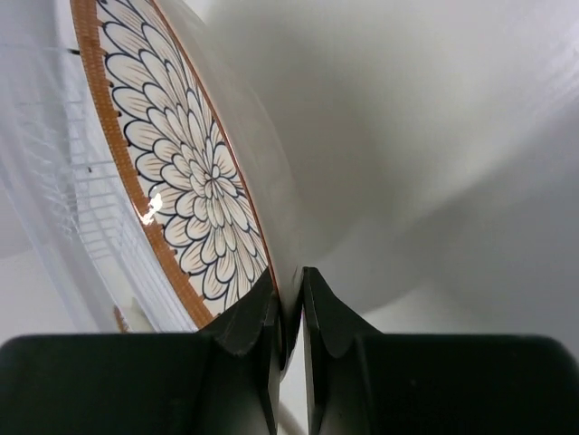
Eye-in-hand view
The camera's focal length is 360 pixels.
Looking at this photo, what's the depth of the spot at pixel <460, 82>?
about 13.1 cm
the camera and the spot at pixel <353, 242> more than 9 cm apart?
yes
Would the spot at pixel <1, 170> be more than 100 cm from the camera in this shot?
no
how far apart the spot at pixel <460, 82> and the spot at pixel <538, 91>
about 2.6 cm
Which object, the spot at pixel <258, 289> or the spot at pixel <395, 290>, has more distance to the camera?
the spot at pixel <395, 290>
